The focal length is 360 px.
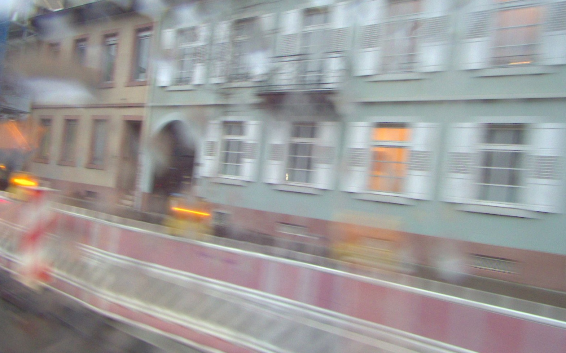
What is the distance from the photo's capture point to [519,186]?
352 inches

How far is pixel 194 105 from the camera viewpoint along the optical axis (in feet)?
44.6

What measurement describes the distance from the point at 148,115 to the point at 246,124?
194 inches

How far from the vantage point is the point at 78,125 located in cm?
1710

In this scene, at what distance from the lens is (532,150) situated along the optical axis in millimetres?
8389

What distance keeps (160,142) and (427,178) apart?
10281mm

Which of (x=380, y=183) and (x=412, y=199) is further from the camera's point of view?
(x=380, y=183)

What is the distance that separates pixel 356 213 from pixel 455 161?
293cm

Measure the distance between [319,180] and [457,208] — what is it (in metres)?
3.86

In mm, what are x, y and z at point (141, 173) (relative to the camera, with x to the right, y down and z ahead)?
(-5744, -128, 14567)

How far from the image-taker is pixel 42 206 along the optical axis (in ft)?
13.3

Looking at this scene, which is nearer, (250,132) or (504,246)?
(504,246)

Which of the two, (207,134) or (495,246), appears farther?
(207,134)

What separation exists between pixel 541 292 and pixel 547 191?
7.25 ft

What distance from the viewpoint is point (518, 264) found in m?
8.22

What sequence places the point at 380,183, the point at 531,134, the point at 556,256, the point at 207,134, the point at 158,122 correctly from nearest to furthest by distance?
the point at 556,256
the point at 531,134
the point at 380,183
the point at 207,134
the point at 158,122

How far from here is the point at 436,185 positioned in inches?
365

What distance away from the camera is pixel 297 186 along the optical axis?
450 inches

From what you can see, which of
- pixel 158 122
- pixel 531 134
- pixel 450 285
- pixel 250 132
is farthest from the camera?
pixel 158 122

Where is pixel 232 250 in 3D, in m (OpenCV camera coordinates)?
(-1.13, 1.62, 7.97)

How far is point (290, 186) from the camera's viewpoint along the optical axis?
11.5 meters

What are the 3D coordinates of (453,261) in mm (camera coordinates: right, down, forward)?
(4333, 2081, 8861)

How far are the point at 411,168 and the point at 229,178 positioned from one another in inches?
244
